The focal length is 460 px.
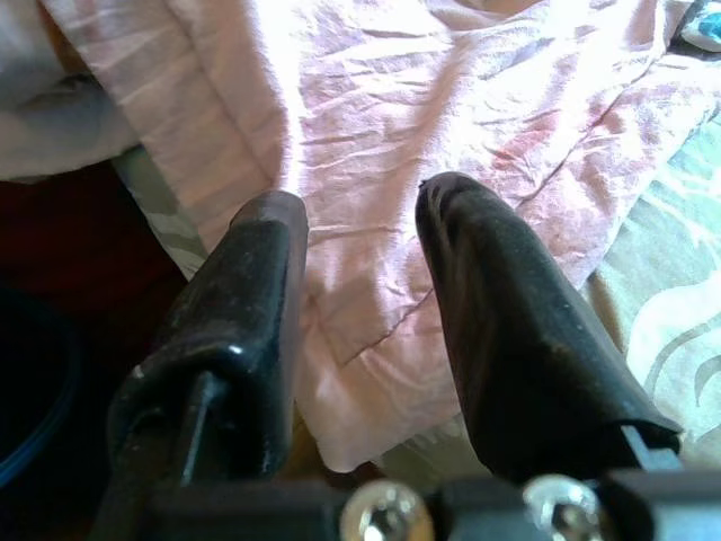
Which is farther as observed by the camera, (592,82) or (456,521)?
(592,82)

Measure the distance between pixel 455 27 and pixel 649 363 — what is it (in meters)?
0.181

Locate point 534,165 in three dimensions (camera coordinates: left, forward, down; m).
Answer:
(-0.081, 0.205, -0.046)

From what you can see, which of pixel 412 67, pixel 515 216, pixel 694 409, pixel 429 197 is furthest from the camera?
pixel 412 67

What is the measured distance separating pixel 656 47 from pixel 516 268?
0.803 ft

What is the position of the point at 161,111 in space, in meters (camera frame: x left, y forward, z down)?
(0.099, 0.226, -0.078)

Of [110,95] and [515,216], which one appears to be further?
[110,95]

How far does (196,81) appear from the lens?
21.6cm

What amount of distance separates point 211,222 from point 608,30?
0.757 ft

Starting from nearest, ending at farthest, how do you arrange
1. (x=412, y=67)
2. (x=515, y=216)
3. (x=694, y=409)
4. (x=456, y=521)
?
(x=456, y=521) → (x=515, y=216) → (x=694, y=409) → (x=412, y=67)

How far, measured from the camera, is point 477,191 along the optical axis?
0.083 meters

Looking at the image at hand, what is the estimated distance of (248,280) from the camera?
0.065 metres

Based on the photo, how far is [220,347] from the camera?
0.214 feet

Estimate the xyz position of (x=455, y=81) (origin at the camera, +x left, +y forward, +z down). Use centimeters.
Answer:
(-4.7, 21.5, -8.9)

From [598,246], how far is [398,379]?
10.4 cm

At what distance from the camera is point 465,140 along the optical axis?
0.205 m

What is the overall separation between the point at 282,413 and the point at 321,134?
162 mm

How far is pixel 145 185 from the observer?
28.9 cm

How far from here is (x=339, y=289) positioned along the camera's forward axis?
20.2cm

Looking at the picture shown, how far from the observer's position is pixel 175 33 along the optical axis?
0.212 meters

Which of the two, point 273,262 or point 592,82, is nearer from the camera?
point 273,262

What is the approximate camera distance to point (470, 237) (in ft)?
0.232

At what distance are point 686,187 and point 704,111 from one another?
1.68 inches
